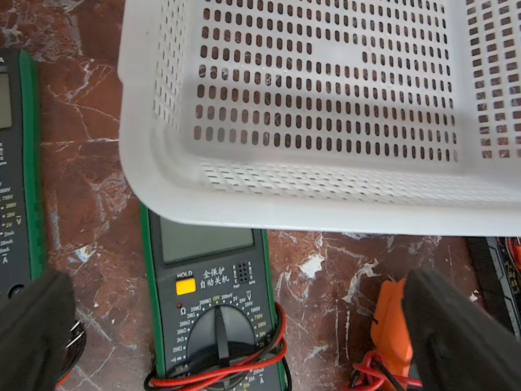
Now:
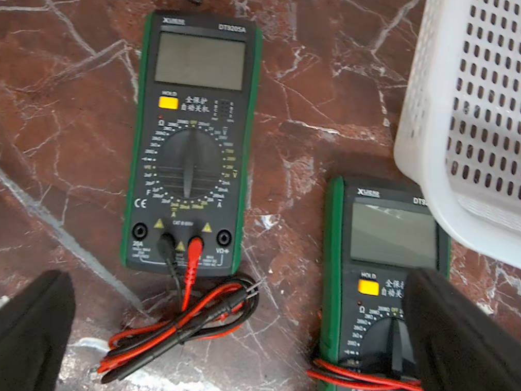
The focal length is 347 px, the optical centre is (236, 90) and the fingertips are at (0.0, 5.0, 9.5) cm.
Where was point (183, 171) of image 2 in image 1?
out of view
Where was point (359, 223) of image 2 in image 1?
[168, 224]
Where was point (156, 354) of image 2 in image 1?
out of view
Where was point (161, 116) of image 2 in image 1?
out of view
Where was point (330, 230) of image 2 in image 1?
[143, 241]
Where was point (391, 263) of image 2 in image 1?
[205, 253]
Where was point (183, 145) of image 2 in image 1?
out of view
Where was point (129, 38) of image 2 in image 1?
out of view
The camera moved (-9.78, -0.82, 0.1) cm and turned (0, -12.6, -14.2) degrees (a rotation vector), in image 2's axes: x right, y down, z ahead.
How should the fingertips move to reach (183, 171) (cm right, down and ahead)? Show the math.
Match in image 1: out of view, so can't triangulate
Depth ≈ 23.5 cm
Right of the camera ≈ -3.6 cm
Down from the camera ≈ 5.1 cm
From the fingertips = (right, down, depth) − fingertips = (-3.6, 5.1, 23.5) − (0.0, 5.0, 9.5) = (-3.6, 0.1, 14.0) cm
Is that point where the fingertips would close? no
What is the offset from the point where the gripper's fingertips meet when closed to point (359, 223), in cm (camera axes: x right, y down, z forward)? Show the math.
Match in image 1: (168, 224)
Lens distortion: small
Corrected for the turn = (168, 224) rotated by (0, 12.6, 14.2) degrees = (215, 209)
Shift in x = 215 − 359 = -144 px
Pixels from centre = 215 − 236 = -21 px
Depth = (focal length × move right − pixels from centre × move ahead) ÷ shift = (347 × (-9.78) − (-21) × 0.1) ÷ (-144) = (-3393.66 − (-2.1)) ÷ (-144) = -3391.56 ÷ (-144) = 23.6 cm
Right of the camera ≈ 8.3 cm
Down from the camera ≈ 8.4 cm
From the fingertips = (right, down, depth) − fingertips = (8.3, 8.4, 23.6) − (0.0, 5.0, 9.5) = (8.3, 3.4, 14.1) cm
Is that point where the fingertips would close? no
